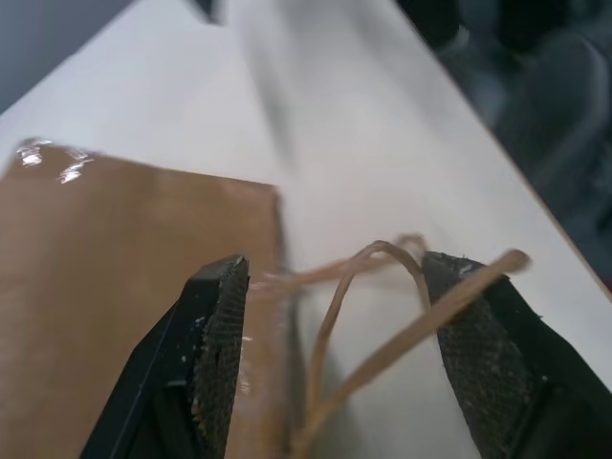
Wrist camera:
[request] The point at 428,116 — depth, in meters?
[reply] Its depth is about 0.176 m.
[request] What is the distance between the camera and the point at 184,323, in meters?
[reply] I'd say 0.068 m.
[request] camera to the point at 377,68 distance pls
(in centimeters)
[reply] Looks like 20.7 cm.
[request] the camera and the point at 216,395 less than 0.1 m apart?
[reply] yes
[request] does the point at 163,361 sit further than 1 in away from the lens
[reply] yes
